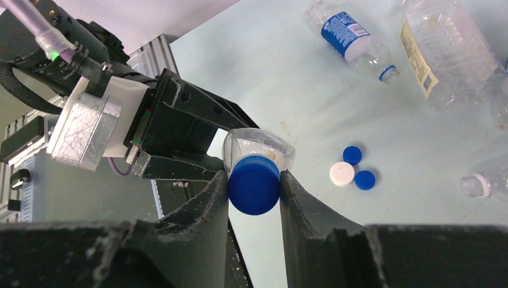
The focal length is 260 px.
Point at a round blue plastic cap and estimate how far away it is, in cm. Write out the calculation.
Pixel: (364, 178)
Edges: (365, 170), (365, 190)
Apparent size = 190 - 170 = 20 px
Real size ~ 3.1 cm
Distance from the camera = focal length * real size / apparent size = 260 * 3.1 / 20 = 40.3 cm
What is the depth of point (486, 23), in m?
0.442
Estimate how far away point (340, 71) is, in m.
0.500
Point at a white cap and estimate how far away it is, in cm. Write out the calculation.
Pixel: (341, 170)
Edges: (329, 174), (354, 174)
Apparent size = 354 - 329 = 25 px
Real size ~ 3.8 cm
Distance from the camera = focal length * real size / apparent size = 260 * 3.8 / 25 = 39.5 cm
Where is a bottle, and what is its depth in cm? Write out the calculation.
Pixel: (364, 52)
Edges: (340, 54), (364, 28)
Apparent size = sqrt((364 - 340)**2 + (54 - 28)**2) = 35 px
Real size ~ 6.0 cm
Distance from the camera = focal length * real size / apparent size = 260 * 6.0 / 35 = 44.6 cm
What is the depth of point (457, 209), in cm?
36.0
